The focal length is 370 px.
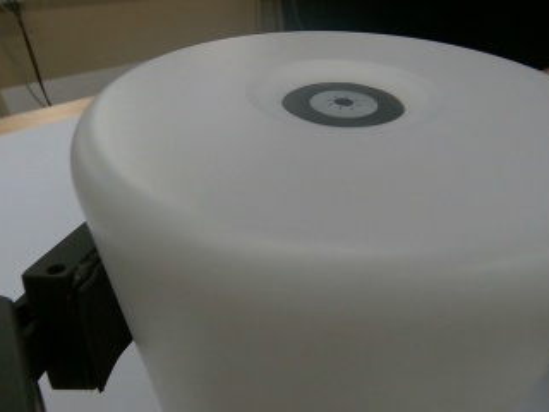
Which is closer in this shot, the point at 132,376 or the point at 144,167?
the point at 144,167

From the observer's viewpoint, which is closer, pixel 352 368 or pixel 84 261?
pixel 352 368

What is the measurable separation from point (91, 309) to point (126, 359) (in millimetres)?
120

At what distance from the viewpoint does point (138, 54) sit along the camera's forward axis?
5.145ft

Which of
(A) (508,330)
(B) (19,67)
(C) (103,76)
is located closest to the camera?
(A) (508,330)

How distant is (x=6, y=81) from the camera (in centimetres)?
134.9

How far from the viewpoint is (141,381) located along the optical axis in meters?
0.166

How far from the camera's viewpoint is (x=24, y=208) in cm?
26.1

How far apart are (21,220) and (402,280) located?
27.7 cm

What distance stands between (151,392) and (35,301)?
0.375 feet

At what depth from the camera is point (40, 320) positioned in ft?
0.229

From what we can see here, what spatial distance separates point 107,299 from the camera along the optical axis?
0.247 ft

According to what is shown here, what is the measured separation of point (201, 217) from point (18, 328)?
1.61 inches

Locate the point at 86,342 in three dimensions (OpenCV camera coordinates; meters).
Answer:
(-0.036, 0.026, 0.072)

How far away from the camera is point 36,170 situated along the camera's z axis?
29.8 centimetres

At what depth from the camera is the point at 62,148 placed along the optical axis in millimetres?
325

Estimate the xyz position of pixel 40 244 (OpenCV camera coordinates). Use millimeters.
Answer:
(-146, 24, 233)

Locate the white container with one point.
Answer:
[361,239]
